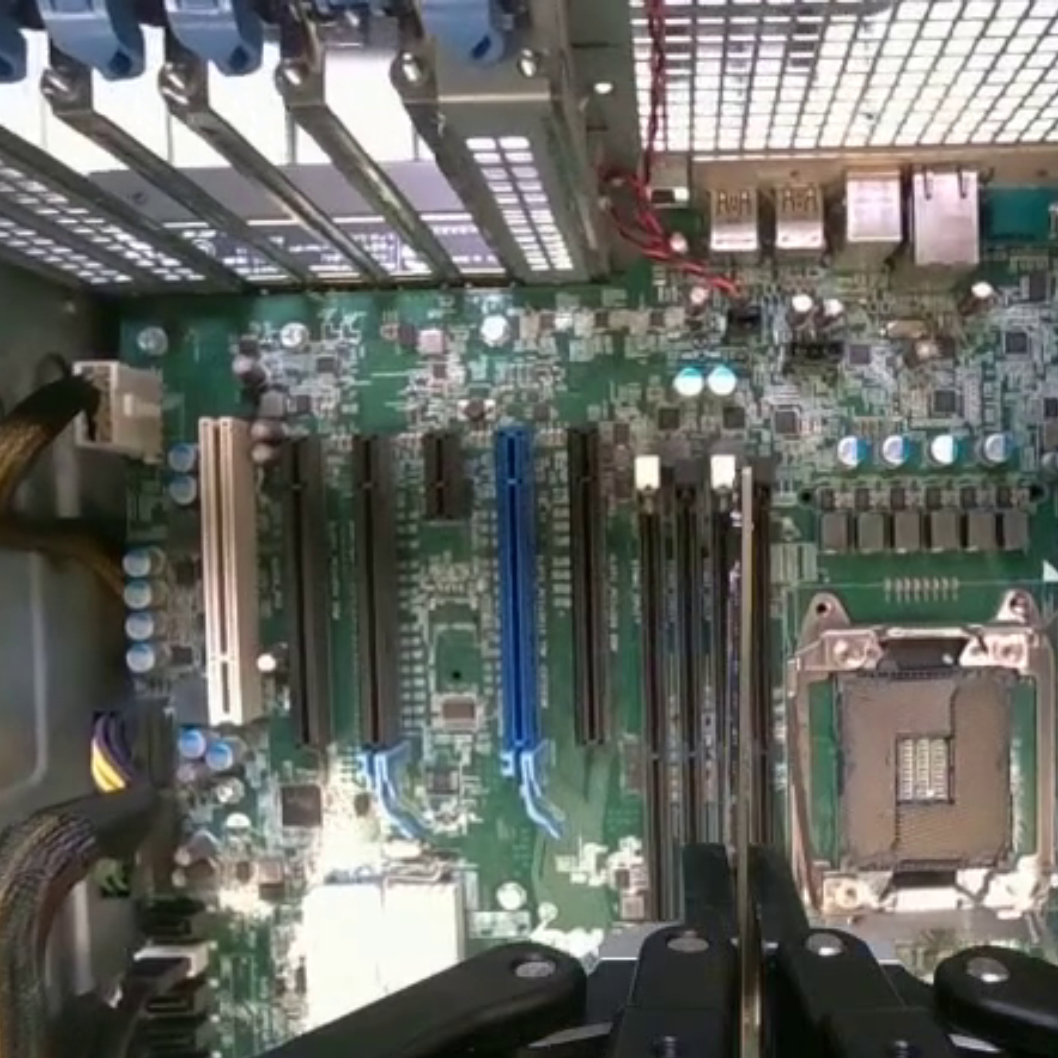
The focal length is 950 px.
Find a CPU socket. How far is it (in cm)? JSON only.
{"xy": [922, 767], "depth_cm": 27.1}
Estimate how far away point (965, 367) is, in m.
0.268
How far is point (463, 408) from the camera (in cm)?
26.9
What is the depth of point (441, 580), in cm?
27.3
